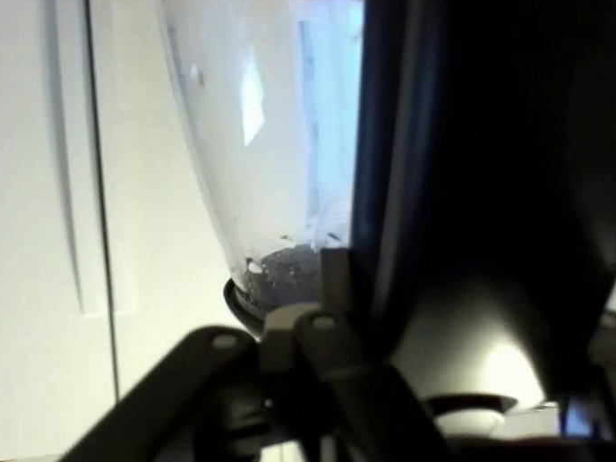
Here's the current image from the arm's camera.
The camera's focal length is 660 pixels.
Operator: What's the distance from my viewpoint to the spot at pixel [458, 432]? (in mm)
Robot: ~135 mm.
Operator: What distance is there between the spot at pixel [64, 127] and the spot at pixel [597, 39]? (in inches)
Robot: ~49.5 in.
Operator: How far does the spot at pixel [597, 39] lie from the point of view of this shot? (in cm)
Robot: ~8.7 cm.
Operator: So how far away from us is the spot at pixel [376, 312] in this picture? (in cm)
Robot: ~12.2 cm.
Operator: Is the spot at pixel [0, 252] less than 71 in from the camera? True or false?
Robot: True.
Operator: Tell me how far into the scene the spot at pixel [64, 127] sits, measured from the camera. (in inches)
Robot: ~48.4 in.
